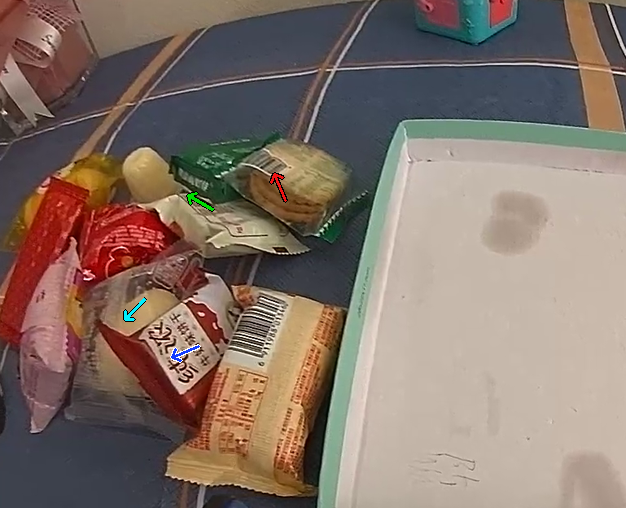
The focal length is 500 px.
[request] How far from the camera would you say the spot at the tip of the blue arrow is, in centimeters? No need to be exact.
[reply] 20 centimetres
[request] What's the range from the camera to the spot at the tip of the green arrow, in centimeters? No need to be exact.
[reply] 29 centimetres
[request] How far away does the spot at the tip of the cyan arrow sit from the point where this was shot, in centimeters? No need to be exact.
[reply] 23 centimetres
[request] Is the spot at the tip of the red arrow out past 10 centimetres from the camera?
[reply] yes
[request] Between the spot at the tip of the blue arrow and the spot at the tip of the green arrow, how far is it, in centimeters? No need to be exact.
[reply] 11 centimetres
